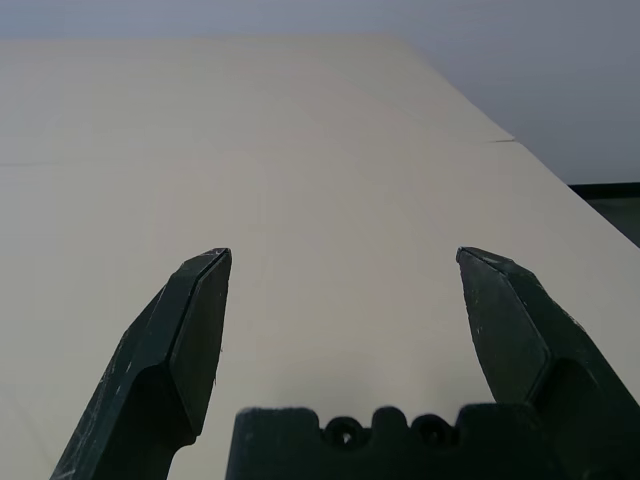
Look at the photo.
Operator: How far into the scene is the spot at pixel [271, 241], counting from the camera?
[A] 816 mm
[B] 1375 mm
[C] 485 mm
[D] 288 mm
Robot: D
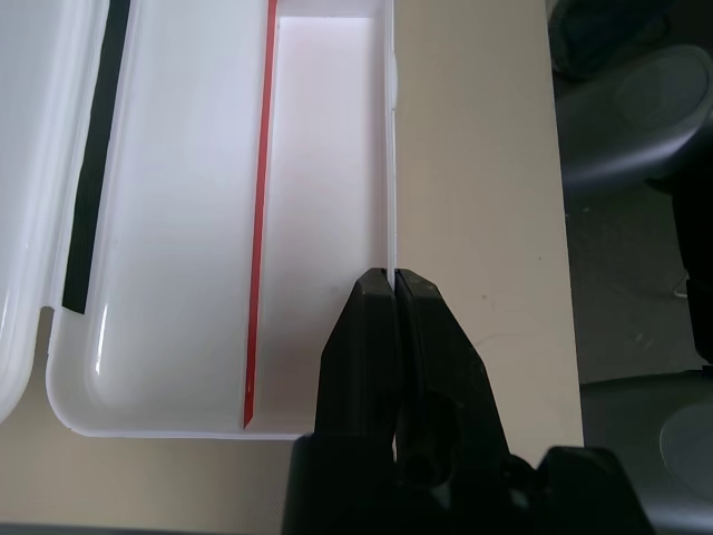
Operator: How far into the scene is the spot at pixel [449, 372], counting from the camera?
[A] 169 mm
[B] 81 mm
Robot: B
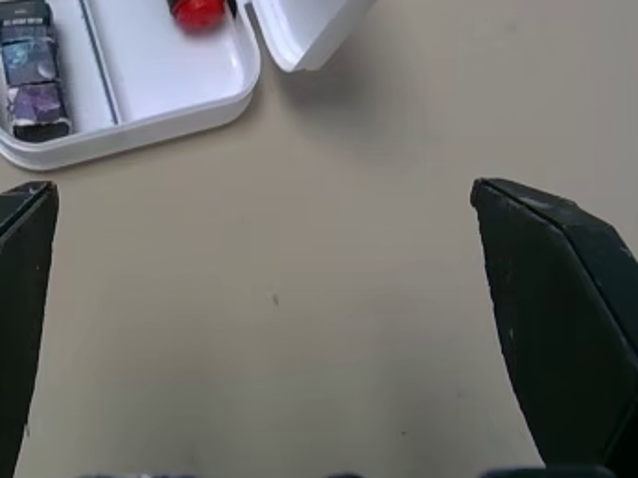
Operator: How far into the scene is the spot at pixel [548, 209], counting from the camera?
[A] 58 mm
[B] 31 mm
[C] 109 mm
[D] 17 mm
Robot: C
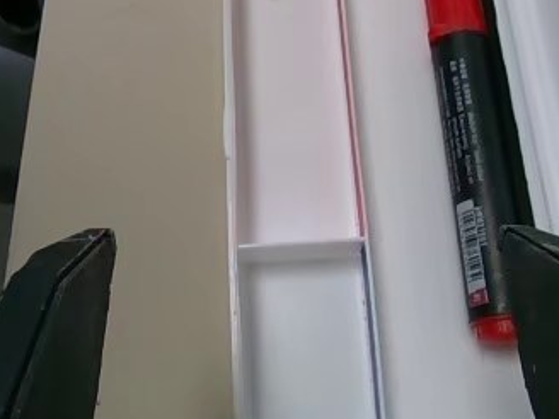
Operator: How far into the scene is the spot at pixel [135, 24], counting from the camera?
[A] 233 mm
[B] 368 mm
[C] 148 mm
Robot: A
